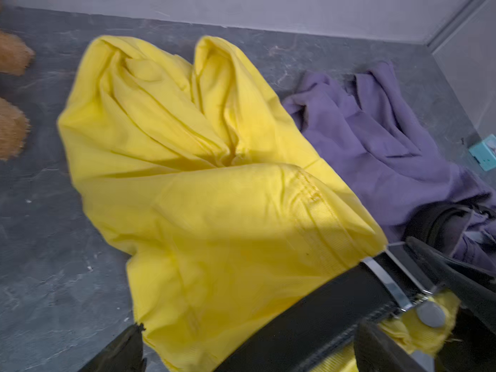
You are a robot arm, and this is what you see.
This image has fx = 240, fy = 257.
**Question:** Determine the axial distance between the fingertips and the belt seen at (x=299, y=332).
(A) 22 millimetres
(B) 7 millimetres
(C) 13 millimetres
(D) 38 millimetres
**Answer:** D

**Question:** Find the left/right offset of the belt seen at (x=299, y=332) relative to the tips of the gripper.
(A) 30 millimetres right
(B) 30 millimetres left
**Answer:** A

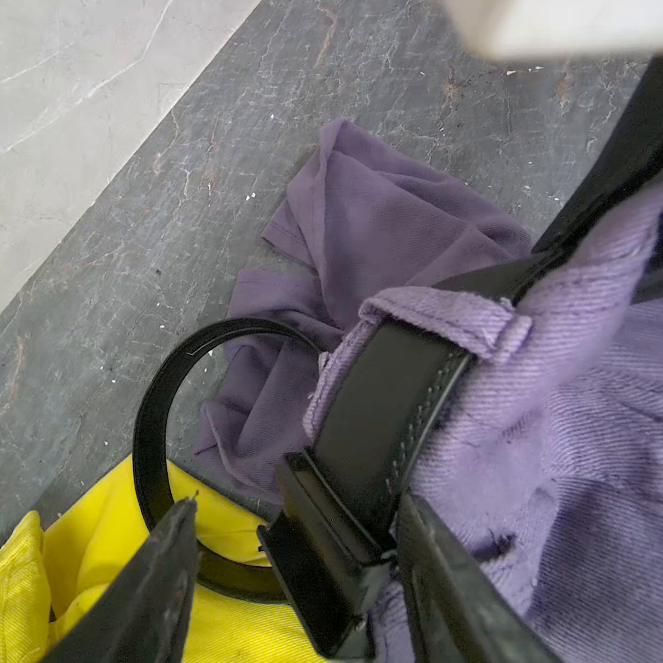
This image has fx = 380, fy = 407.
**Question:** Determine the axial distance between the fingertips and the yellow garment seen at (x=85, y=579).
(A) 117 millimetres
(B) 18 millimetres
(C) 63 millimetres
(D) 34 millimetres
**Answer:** A

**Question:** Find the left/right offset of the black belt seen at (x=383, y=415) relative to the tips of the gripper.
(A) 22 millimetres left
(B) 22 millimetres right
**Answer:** B

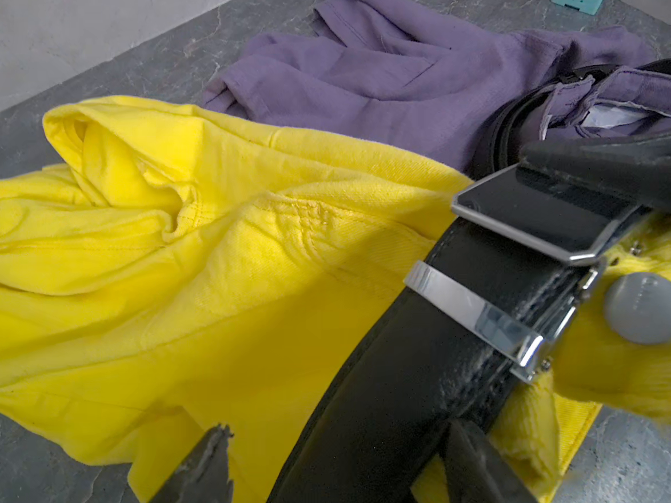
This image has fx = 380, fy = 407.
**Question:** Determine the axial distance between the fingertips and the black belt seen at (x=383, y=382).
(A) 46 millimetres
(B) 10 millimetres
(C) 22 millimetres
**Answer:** B

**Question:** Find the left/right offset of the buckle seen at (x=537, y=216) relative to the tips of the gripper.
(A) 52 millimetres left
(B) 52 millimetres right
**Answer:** B

